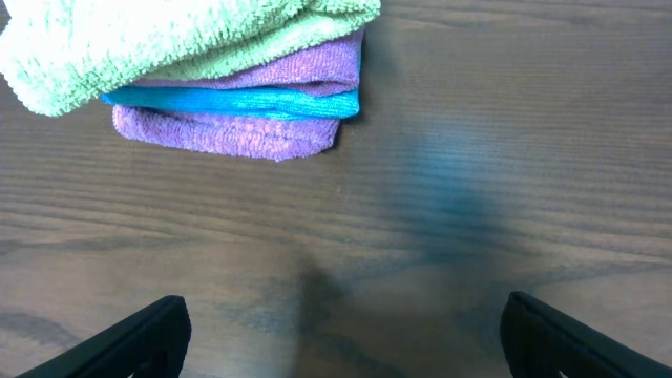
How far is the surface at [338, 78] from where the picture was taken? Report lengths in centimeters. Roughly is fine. 17 cm
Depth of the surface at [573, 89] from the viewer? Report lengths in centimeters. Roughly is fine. 22 cm
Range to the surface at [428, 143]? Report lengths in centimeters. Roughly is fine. 21 cm
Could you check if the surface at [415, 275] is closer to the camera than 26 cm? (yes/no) yes
